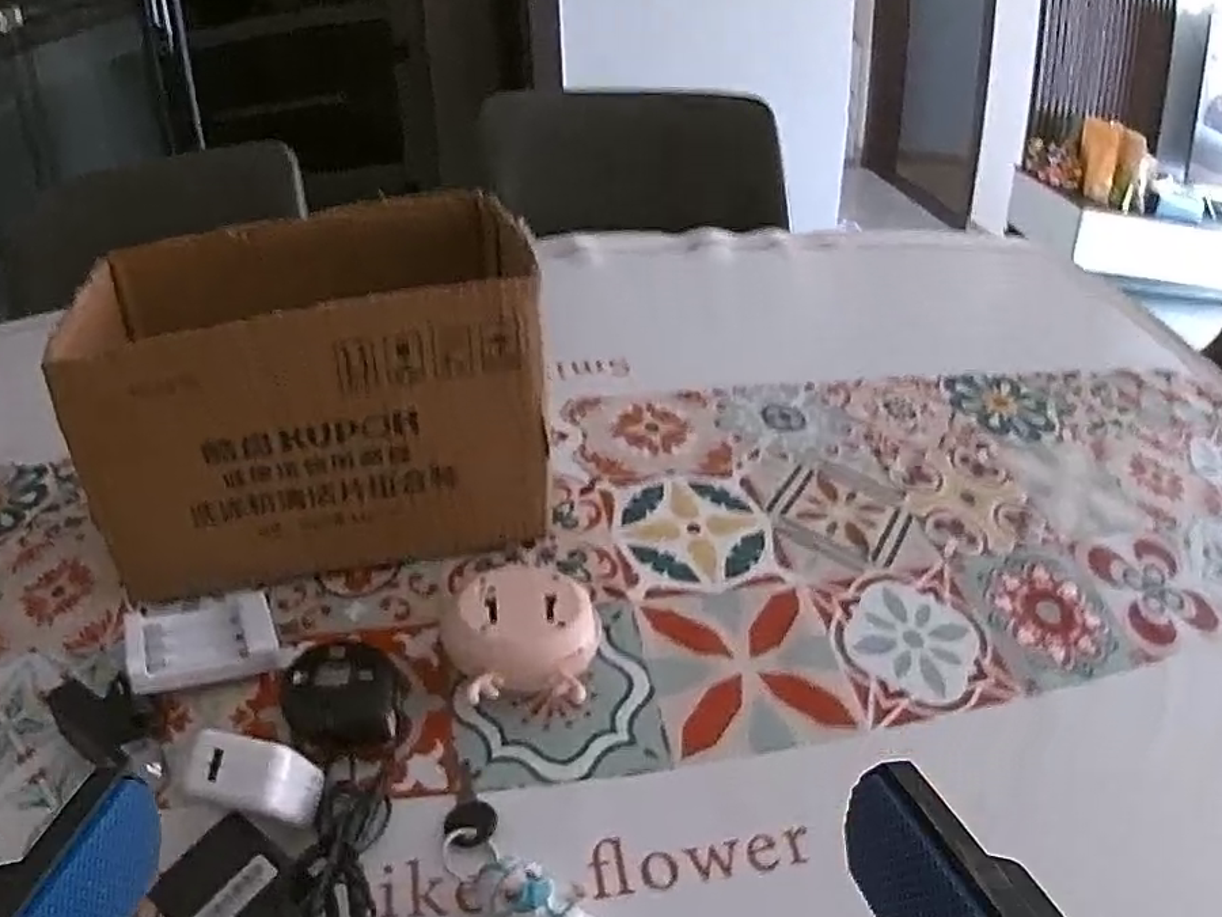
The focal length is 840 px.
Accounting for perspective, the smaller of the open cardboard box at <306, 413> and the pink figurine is the pink figurine.
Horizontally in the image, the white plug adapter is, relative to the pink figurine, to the left.
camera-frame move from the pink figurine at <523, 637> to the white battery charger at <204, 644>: 15.4 centimetres left, 1.0 centimetres down and 3.8 centimetres forward
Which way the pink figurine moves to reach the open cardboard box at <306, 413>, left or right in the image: left.
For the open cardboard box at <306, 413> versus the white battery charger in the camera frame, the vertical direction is up.
